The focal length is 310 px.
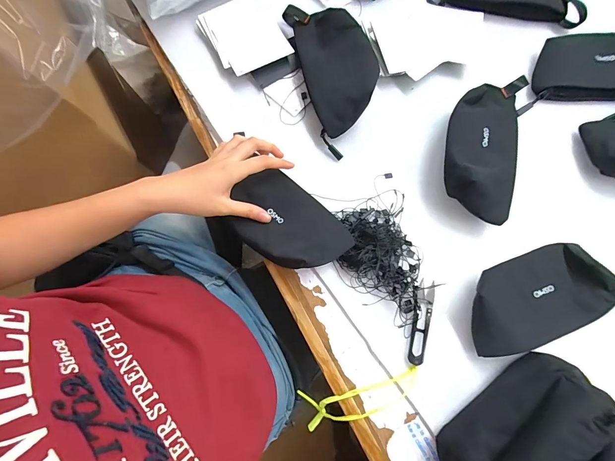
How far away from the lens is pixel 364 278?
389 mm

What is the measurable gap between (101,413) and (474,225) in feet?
1.455

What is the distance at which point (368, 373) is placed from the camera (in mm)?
387

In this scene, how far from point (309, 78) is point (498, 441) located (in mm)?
488

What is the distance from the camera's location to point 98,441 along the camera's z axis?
0.189 meters

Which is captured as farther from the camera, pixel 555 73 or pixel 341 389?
pixel 555 73

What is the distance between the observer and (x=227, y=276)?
45.6cm

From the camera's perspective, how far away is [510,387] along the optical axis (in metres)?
0.349

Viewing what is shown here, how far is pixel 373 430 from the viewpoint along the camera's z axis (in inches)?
14.63

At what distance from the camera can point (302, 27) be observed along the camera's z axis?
18.52 inches

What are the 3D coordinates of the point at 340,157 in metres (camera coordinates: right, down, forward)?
(0.046, -0.103, 0.439)

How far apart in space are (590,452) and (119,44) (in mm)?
1525

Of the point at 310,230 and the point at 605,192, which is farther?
the point at 605,192

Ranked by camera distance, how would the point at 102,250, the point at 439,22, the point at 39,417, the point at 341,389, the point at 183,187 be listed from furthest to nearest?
the point at 439,22 > the point at 102,250 > the point at 341,389 > the point at 183,187 > the point at 39,417

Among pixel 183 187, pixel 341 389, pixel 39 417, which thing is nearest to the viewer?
pixel 39 417

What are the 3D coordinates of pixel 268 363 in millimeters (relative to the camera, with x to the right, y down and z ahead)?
(-52, 176, 415)

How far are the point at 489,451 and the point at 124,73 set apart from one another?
141.8cm

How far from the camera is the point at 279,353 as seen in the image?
0.441 m

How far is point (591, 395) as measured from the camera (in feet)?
1.014

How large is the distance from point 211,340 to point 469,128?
0.402 meters

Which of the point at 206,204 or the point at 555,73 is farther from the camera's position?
the point at 555,73

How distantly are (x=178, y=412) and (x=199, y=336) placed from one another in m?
0.068

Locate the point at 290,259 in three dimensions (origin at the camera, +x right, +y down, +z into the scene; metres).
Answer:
(-0.020, 0.034, 0.372)
